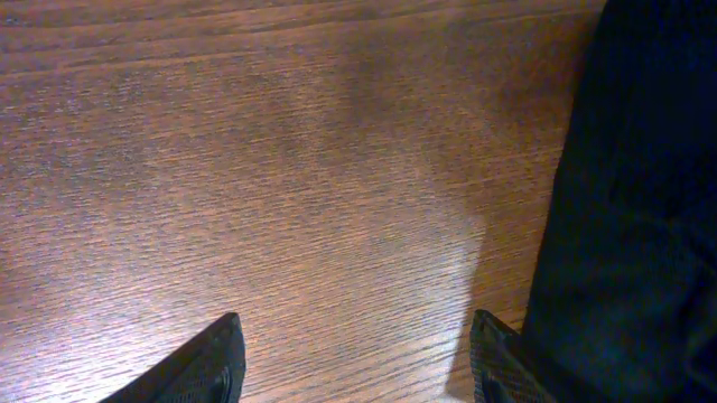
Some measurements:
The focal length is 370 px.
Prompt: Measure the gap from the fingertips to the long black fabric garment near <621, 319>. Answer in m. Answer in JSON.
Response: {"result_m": 0.15}

